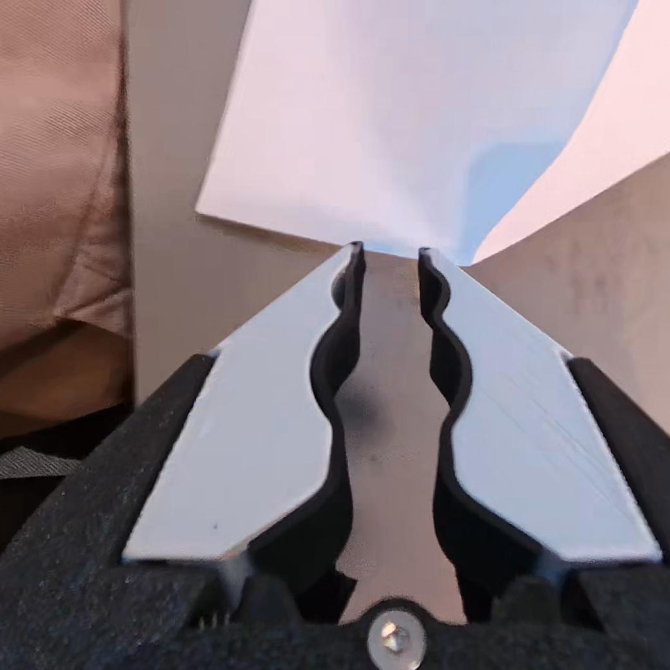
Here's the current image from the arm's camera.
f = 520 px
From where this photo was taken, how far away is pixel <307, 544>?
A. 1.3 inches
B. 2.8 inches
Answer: B.
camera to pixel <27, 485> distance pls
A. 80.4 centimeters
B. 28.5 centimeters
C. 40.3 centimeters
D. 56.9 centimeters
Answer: B.
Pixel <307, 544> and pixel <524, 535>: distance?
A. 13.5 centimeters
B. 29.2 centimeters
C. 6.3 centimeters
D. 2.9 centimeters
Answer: D.
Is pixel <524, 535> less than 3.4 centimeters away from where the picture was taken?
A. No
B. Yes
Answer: A.
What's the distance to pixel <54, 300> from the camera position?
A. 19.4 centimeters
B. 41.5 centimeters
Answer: A.
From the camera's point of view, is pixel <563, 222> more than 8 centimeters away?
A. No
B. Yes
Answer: B.
